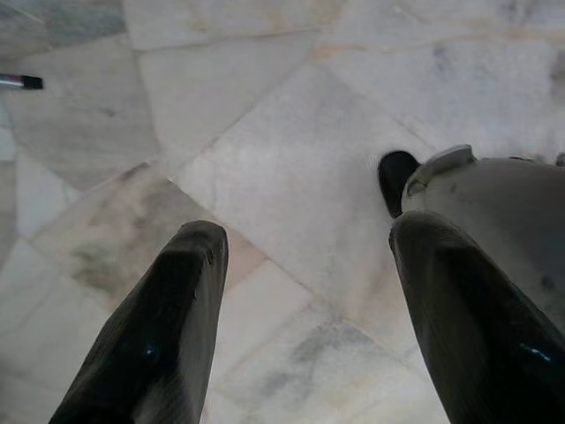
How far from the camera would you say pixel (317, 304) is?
Roughly 635 mm.
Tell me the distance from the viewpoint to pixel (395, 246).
Roughly 104 mm.
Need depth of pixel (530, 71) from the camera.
Roughly 555 mm.
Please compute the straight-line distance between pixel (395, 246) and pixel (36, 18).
Roughly 834 mm.
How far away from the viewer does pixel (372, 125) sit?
Roughly 591 mm.
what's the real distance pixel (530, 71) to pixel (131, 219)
Roughly 717 mm.
